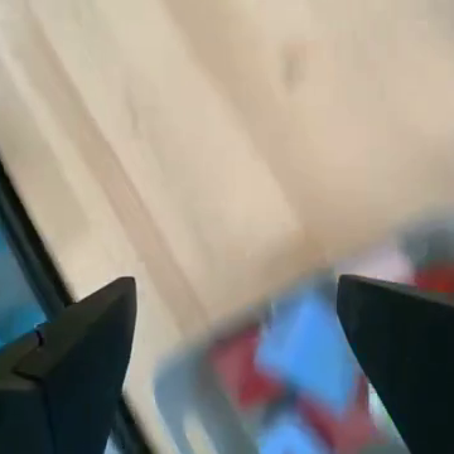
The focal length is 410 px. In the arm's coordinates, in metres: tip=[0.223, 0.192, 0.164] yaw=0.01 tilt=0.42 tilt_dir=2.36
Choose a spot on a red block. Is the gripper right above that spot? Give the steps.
Red block: at (251, 389)
Where the gripper would land: (298, 236)
Offset right in the image: about -0.031 m
Offset up in the image: about -0.112 m
Image right, in the arm's axes = (cos(yaw), sin(yaw)) = (cos(0.01), sin(0.01)) = (1.000, 0.010)
Image up, in the arm's axes = (-sin(yaw), cos(yaw)) = (-0.010, 1.000)
Move = offset right * image right + offset up * image up = -0.031 * (1.000, 0.010) + (-0.112) * (-0.010, 1.000) = (-0.030, -0.112) m
Goal = tip + move = (0.223, 0.192) + (-0.030, -0.112) = (0.193, 0.080) m
Length of the move = sqrt((-0.030)^2 + (-0.112)^2) = 0.116 m
Lined up (within 0.02 m)? 0.116 >= 0.02, so no
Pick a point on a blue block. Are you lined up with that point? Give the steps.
Blue block: at (304, 355)
Where the gripper would land: (298, 236)
Offset right in the image: about 0.008 m
Offset up in the image: about -0.062 m
Image right, in the arm's axes = (cos(yaw), sin(yaw)) = (cos(0.01), sin(0.01)) = (1.000, 0.010)
Image up, in the arm's axes = (-sin(yaw), cos(yaw)) = (-0.010, 1.000)
Move = offset right * image right + offset up * image up = 0.008 * (1.000, 0.010) + (-0.062) * (-0.010, 1.000) = (0.009, -0.062) m
Goal = tip + move = (0.223, 0.192) + (0.009, -0.062) = (0.232, 0.130) m
Length of the move = sqrt(0.009^2 + (-0.062)^2) = 0.063 m
Lined up (within 0.02 m)? 0.063 >= 0.02, so no
